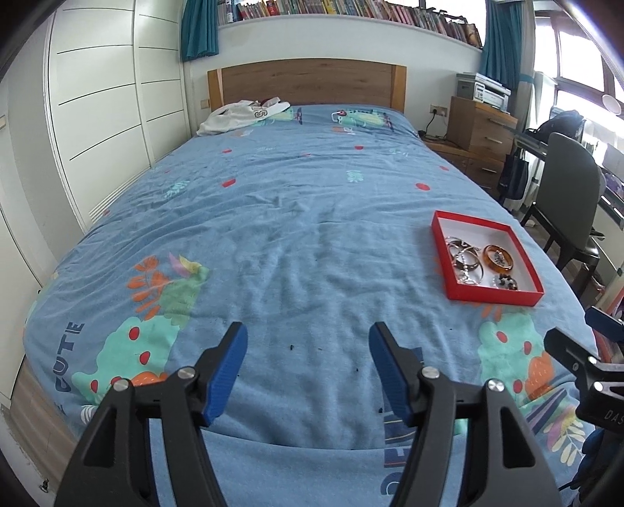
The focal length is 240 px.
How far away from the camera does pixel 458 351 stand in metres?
0.254

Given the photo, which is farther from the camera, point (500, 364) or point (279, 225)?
point (279, 225)

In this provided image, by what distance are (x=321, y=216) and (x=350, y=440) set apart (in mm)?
388

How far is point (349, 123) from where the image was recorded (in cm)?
124.7

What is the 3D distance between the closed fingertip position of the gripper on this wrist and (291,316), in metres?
0.186

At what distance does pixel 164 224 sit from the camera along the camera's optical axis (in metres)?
0.470

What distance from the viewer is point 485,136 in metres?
1.263

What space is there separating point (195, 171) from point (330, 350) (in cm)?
74.1

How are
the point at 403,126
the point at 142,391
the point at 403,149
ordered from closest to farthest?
the point at 142,391, the point at 403,149, the point at 403,126

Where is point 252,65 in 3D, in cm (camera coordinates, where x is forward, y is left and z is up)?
(135.0, 44.0, 153.0)

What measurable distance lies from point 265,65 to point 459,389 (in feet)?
6.773

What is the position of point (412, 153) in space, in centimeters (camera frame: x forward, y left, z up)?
(88.5, -44.4, 46.9)

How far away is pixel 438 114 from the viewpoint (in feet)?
5.053

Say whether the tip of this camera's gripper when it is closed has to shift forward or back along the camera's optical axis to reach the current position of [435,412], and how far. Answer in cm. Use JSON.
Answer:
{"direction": "back", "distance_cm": 7.7}

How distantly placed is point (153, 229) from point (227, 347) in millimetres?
504

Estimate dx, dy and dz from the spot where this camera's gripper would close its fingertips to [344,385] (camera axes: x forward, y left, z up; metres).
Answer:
(0.109, -0.040, -0.103)

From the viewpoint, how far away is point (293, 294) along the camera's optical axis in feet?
1.106

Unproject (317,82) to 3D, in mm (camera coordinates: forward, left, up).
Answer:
(1439, -64, 1369)

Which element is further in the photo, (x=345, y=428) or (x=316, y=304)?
(x=316, y=304)

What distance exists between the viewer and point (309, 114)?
129.6 centimetres

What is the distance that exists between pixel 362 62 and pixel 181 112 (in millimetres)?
1521

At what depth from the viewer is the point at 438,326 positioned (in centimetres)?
28.5

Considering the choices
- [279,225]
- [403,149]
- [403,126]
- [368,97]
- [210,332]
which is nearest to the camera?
[210,332]

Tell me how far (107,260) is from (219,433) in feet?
1.524

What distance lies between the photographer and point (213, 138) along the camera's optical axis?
1.148 metres

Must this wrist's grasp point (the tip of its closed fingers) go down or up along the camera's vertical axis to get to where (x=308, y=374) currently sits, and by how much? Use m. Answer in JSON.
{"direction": "down", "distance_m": 0.091}

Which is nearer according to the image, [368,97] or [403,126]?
[403,126]
